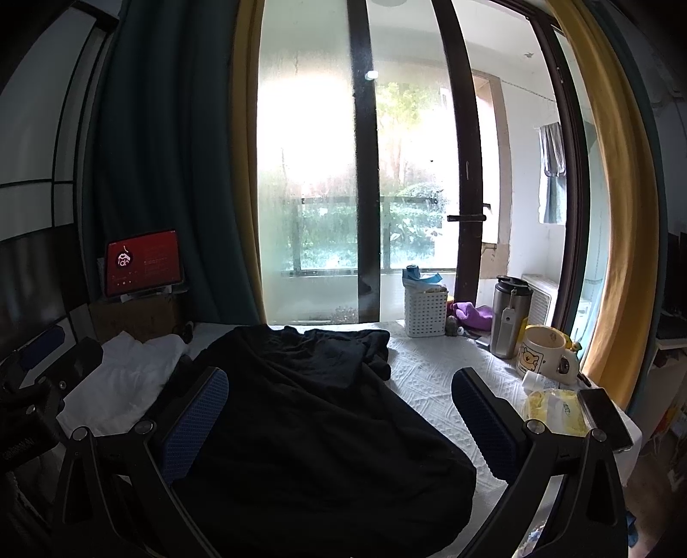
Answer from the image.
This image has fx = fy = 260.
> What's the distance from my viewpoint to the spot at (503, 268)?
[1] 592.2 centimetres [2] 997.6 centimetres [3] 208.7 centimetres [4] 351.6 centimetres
[3]
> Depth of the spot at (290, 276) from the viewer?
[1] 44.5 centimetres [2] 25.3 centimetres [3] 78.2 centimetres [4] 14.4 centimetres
[3]
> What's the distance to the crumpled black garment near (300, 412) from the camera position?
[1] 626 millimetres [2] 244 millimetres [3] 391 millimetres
[3]
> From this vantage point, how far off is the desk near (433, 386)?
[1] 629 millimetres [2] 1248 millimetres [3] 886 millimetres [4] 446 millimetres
[4]
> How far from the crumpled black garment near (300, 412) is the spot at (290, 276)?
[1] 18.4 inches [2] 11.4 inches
[1]
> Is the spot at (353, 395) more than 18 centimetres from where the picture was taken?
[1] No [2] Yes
[2]
